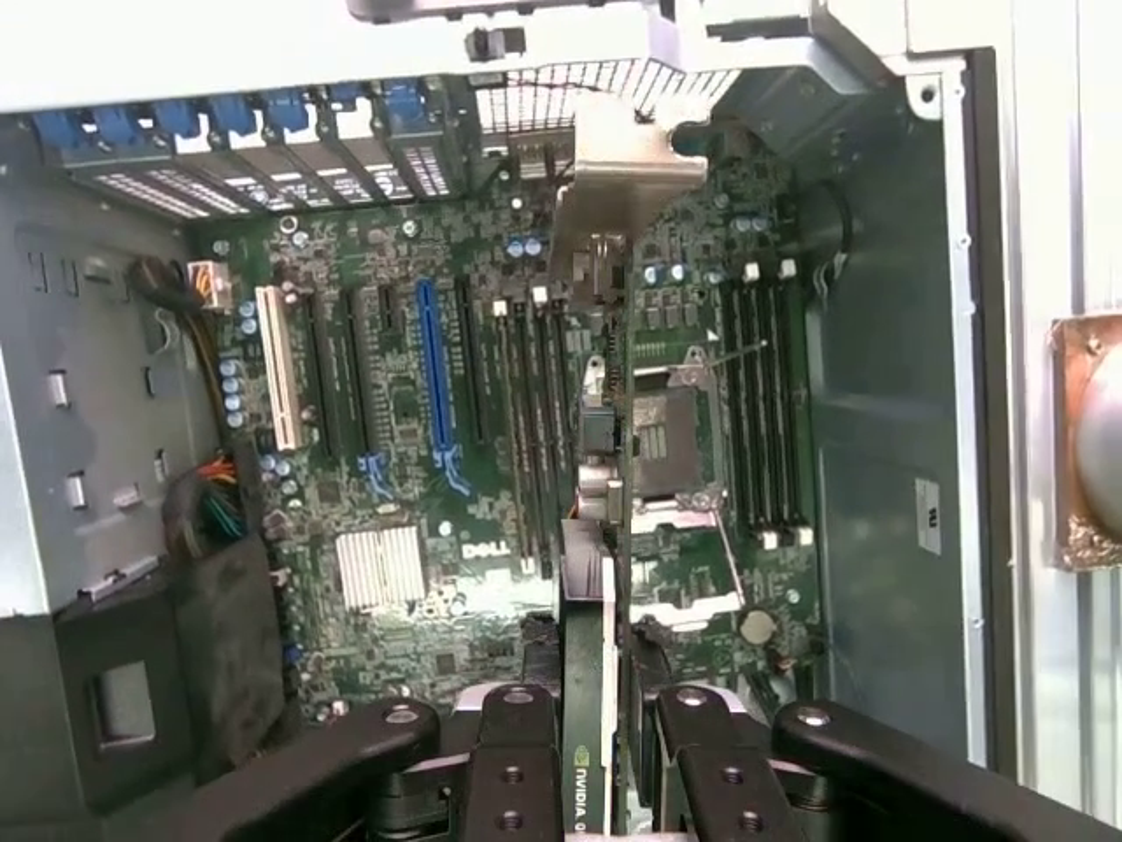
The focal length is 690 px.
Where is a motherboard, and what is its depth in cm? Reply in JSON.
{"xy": [407, 363], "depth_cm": 37.7}
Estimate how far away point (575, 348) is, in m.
0.38
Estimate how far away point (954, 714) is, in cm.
26.5
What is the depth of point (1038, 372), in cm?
42.2
